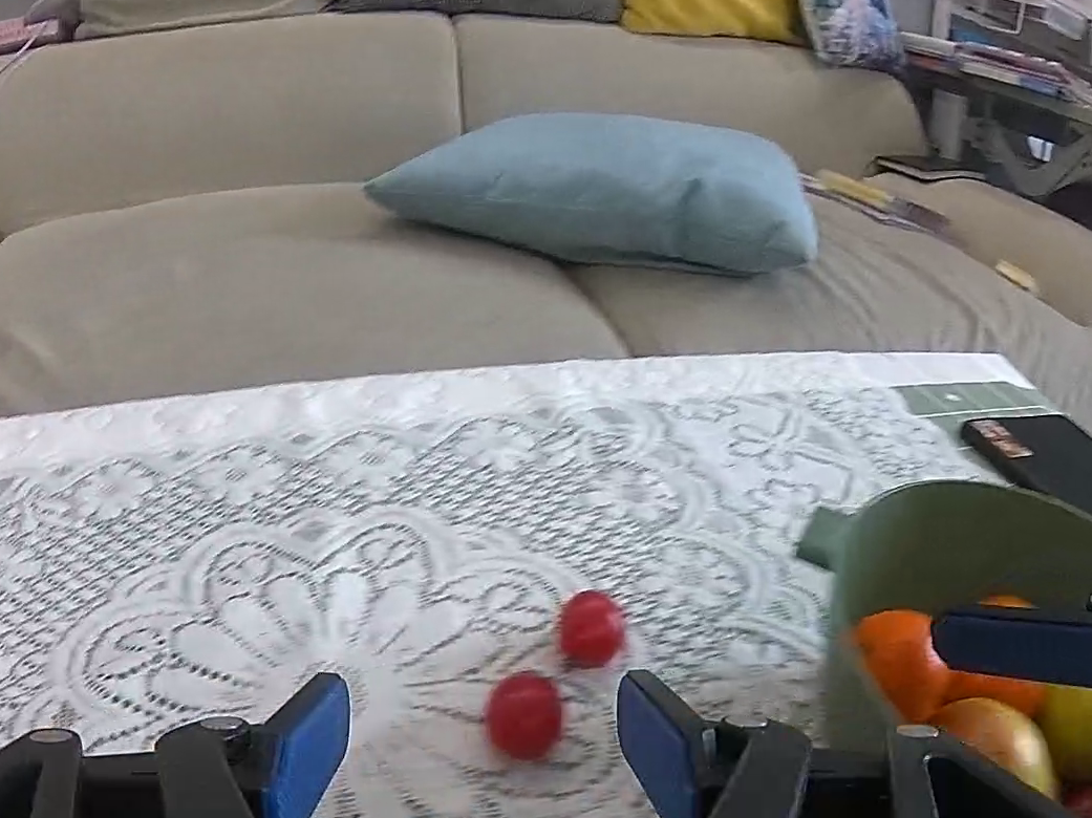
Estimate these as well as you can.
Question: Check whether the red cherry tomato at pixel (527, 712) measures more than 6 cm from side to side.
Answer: No.

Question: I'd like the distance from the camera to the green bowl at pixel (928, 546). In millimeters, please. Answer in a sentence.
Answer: Relative to the camera, the green bowl at pixel (928, 546) sits at a depth of 298 mm.

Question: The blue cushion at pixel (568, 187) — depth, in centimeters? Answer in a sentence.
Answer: The estimated depth of the blue cushion at pixel (568, 187) from the camera is 72 cm.

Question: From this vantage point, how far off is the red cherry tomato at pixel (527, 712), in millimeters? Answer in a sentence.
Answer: From the viewpoint of this photo, the red cherry tomato at pixel (527, 712) is 273 mm away.

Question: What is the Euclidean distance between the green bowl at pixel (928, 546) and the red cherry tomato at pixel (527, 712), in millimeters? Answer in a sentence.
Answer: From the green bowl at pixel (928, 546) to the red cherry tomato at pixel (527, 712) it is 187 mm.

